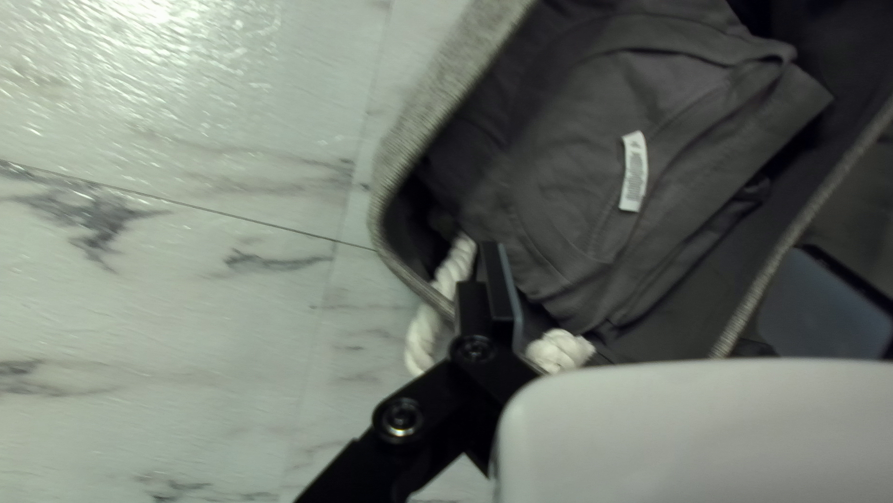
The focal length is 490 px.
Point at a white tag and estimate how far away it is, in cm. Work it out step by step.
Pixel: (634, 140)
Edge pixels: (632, 211), (636, 131)
Size in the image = √((636 - 632)² + (211 - 131)²) = 80 px
True size ≈ 5.6 cm
Distance from the camera = focal length × true size / size in the image = 490 × 5.6 / 80 = 34.3 cm
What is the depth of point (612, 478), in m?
0.06
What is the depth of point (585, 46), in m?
0.33
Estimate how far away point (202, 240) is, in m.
0.32
